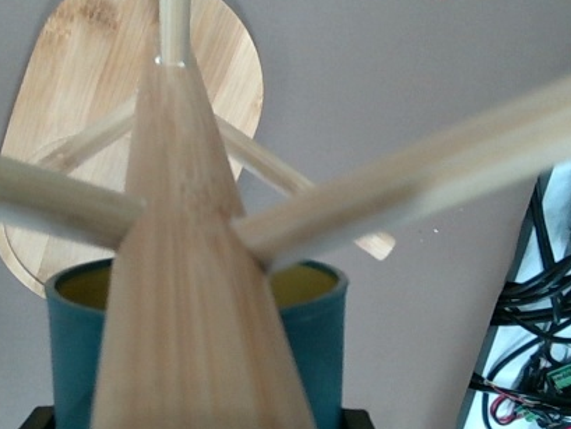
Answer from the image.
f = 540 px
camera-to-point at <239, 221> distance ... 10.4 centimetres
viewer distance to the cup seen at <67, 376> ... 11.2 centimetres
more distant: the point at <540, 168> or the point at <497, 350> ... the point at <497, 350>
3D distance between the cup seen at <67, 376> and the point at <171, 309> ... 4.7 centimetres
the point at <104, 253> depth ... 33.6 centimetres
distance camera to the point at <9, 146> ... 29.9 centimetres
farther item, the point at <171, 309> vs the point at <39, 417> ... the point at <39, 417>
